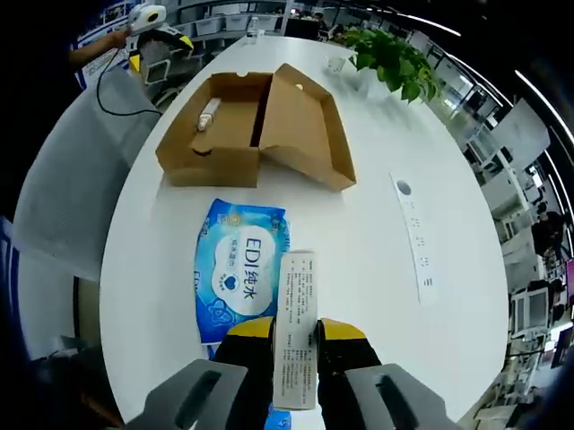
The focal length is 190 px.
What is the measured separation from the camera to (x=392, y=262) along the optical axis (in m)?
0.296

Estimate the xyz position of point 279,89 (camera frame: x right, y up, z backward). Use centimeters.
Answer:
(-3.4, 28.9, -30.9)

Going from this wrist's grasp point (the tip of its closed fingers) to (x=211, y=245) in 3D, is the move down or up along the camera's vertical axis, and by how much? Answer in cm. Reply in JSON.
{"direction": "up", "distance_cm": 3.7}

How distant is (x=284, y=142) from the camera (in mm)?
259

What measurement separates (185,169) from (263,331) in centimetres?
25.5

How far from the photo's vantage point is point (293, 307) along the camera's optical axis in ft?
0.383

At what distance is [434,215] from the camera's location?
0.366 meters

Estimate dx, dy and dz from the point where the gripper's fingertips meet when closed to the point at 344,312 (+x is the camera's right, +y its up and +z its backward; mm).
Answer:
(59, -63, -123)

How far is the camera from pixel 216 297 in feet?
0.643

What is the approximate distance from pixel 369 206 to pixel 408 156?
0.260 metres

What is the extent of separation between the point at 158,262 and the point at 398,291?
38.5 cm

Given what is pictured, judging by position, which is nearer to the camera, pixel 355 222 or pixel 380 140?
pixel 355 222

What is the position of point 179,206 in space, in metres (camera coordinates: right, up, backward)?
(-0.187, 0.038, -0.263)

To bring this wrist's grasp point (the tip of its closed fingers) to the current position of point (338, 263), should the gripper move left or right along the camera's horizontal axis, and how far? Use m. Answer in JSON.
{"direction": "right", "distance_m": 0.053}

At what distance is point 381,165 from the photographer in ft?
1.266

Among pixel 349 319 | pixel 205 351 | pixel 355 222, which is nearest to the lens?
pixel 205 351

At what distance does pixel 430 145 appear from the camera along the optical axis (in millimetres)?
509

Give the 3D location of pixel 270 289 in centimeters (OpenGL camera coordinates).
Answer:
(-3.0, -7.0, -21.3)

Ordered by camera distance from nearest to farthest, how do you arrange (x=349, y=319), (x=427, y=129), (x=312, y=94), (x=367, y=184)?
1. (x=349, y=319)
2. (x=367, y=184)
3. (x=312, y=94)
4. (x=427, y=129)

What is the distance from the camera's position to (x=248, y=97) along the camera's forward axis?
1.261 ft

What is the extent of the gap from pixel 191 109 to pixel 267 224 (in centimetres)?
28.2

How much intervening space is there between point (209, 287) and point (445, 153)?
84.1 centimetres

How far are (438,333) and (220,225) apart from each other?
1.436 ft

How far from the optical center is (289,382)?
0.305ft

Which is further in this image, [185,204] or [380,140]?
[380,140]

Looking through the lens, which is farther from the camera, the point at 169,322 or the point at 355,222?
the point at 355,222

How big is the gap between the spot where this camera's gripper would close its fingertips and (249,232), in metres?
0.138
